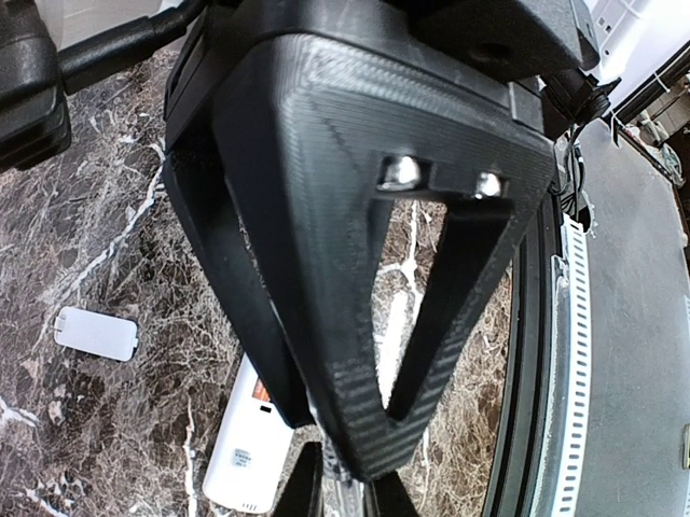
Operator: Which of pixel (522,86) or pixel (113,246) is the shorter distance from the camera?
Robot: Pixel (522,86).
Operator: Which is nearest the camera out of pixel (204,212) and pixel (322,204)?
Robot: Pixel (322,204).
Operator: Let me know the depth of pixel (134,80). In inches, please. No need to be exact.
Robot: Roughly 12 inches.
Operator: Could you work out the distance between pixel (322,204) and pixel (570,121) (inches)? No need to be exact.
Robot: Roughly 18 inches.
